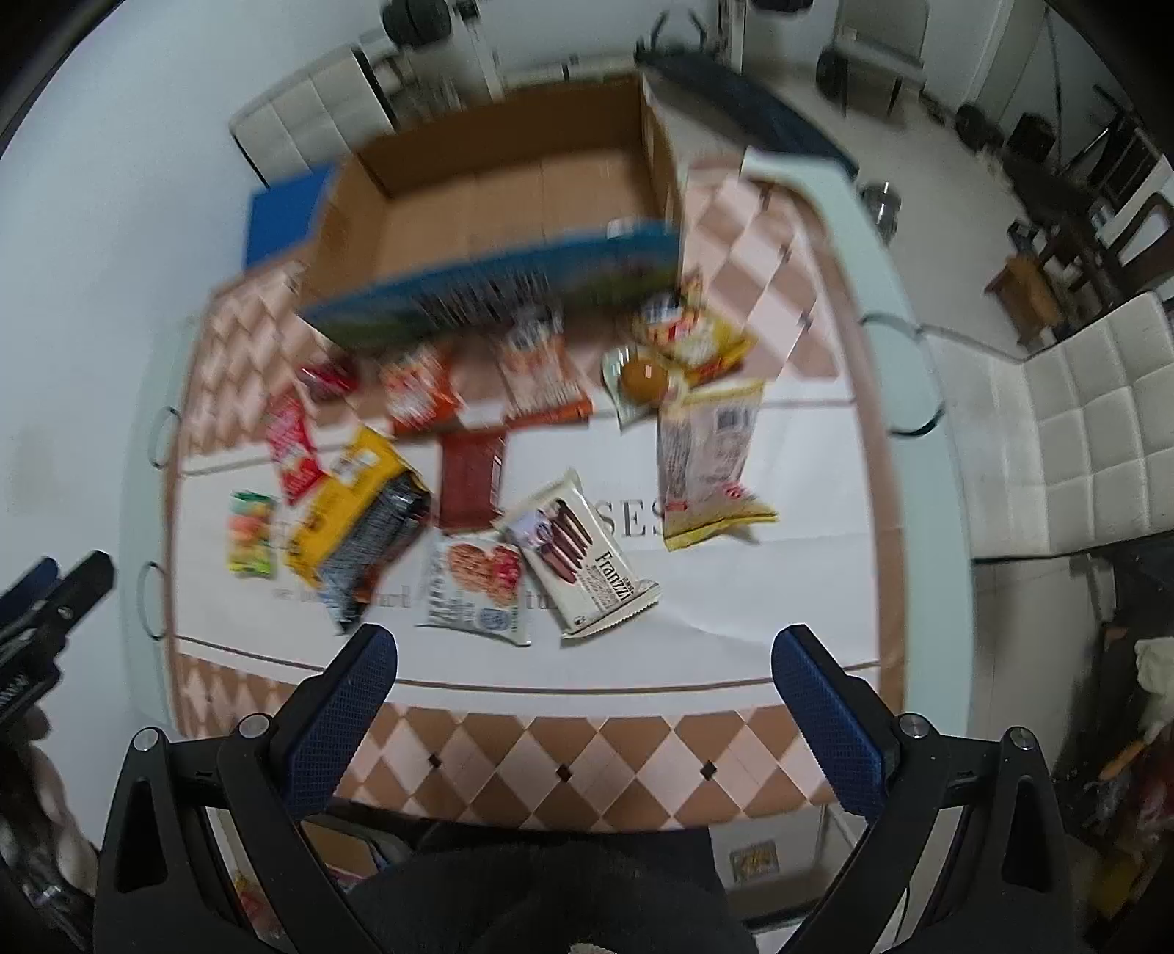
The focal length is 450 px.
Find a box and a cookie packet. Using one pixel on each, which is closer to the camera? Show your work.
Box: pixel (544, 194), depth ≈ 39.6 cm
Cookie packet: pixel (703, 435), depth ≈ 31.0 cm
Comparison: 31.0 < 39.6
Closer to the camera: cookie packet
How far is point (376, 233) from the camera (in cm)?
41.3
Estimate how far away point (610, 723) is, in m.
0.305
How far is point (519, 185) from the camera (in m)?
0.404
